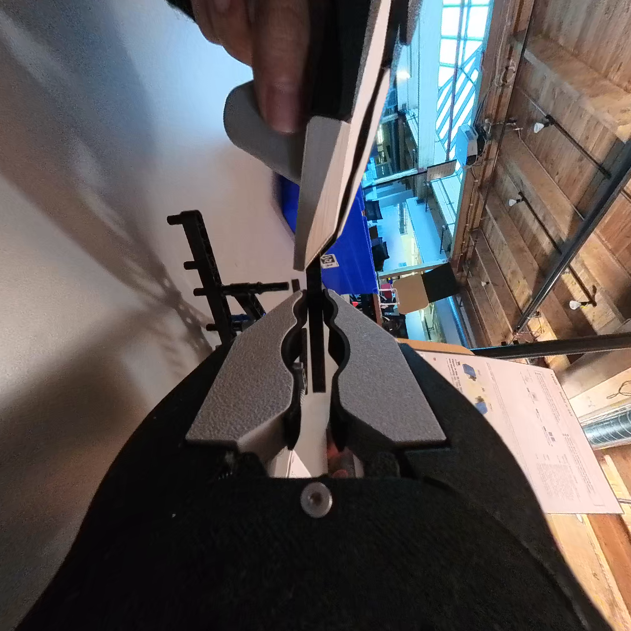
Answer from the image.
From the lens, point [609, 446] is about 266 cm away.
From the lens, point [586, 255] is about 324 cm away.
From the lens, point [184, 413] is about 7 cm away.
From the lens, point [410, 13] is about 11 cm away.
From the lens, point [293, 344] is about 10 cm away.
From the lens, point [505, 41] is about 380 cm away.
